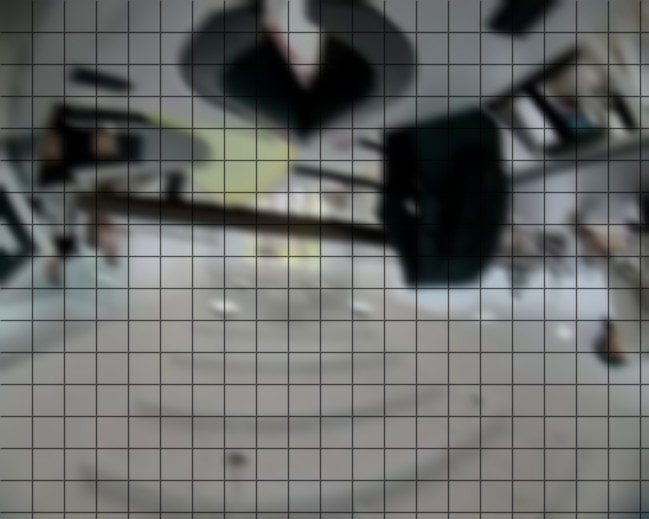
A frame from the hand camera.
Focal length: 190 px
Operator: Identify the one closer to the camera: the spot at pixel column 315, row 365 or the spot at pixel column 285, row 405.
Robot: Closer: the spot at pixel column 285, row 405
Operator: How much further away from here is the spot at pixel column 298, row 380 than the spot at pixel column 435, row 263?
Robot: by 325 centimetres
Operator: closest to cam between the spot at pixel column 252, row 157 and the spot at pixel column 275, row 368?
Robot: The spot at pixel column 252, row 157 is in front.
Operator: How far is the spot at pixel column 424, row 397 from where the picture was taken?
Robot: About 344 centimetres from the camera.
